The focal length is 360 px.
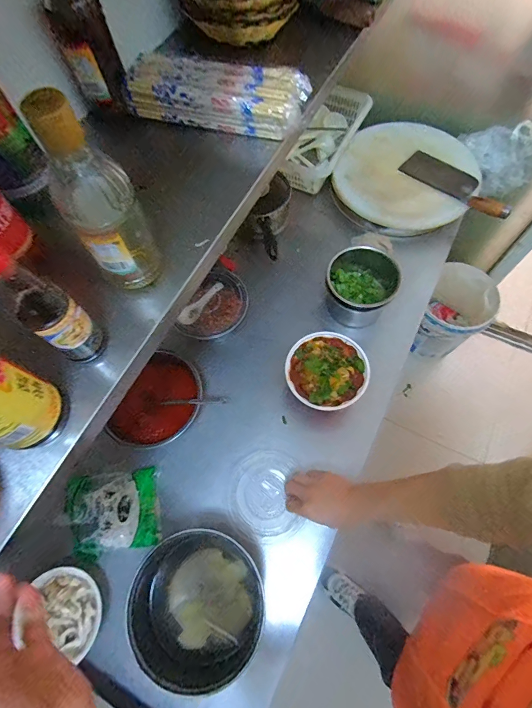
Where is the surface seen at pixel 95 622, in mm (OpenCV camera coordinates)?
(-279, 438, 579)

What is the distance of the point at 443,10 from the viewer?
2.625 ft

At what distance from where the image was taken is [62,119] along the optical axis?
10.10 inches

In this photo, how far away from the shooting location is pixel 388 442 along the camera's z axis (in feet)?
4.37

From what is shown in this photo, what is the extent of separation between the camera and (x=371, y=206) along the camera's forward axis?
2.876 ft

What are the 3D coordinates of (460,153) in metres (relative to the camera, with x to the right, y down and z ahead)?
(0.524, -0.542, 0.959)

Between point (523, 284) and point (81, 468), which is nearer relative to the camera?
point (81, 468)

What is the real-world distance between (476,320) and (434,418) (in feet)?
1.56

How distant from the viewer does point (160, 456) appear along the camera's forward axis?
70.3 centimetres

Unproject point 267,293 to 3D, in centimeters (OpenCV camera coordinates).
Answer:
(0.4, -14.7, 86.5)

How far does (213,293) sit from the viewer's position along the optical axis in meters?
0.77

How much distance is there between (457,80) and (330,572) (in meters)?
1.53

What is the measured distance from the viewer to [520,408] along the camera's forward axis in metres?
1.59

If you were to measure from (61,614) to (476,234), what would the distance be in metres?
1.49

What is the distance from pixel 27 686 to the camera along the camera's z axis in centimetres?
24.0

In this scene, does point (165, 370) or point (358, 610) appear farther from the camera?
point (358, 610)

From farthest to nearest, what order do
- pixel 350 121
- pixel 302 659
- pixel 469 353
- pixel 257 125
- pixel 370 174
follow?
pixel 469 353 → pixel 302 659 → pixel 350 121 → pixel 370 174 → pixel 257 125

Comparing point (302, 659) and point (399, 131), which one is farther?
point (302, 659)

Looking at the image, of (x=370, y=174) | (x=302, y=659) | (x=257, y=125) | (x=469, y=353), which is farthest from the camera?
(x=469, y=353)

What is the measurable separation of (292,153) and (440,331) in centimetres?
80.8

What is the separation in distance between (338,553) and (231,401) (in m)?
0.83

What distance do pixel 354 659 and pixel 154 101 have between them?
5.534 feet

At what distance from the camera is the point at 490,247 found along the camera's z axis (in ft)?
4.05
